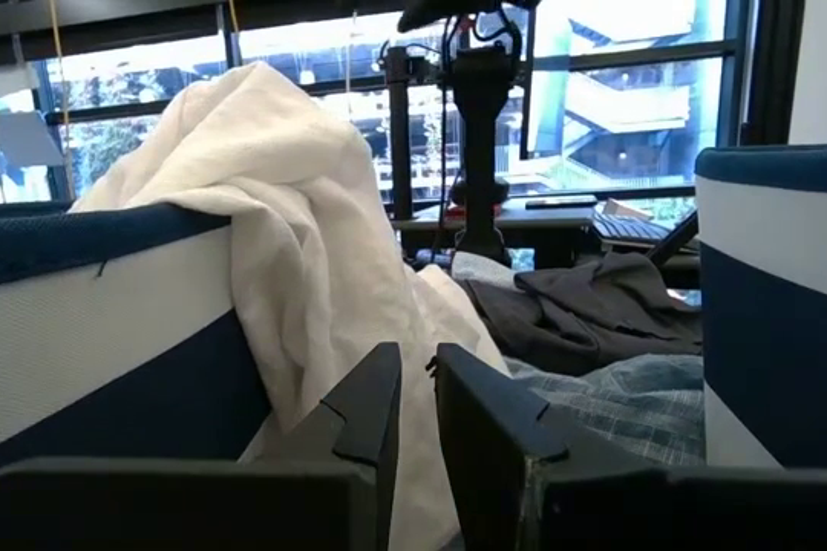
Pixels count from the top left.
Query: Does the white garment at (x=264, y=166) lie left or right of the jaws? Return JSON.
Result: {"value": "left"}
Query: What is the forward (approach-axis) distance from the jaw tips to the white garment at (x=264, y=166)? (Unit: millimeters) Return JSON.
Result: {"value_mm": 45}
